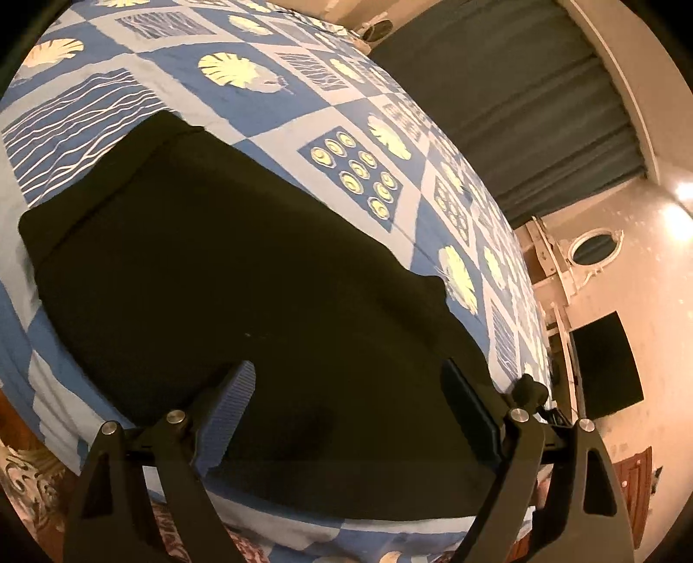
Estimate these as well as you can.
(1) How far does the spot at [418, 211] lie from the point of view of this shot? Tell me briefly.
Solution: Depth: 16.3 inches.
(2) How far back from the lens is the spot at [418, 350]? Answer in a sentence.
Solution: Its depth is about 9.0 inches.
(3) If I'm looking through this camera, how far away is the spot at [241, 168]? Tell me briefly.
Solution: Approximately 6.7 inches.
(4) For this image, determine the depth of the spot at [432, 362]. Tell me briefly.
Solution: About 9.3 inches from the camera.
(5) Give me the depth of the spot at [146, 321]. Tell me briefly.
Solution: About 4.0 inches from the camera.
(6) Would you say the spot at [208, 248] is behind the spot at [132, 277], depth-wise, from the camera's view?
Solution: yes
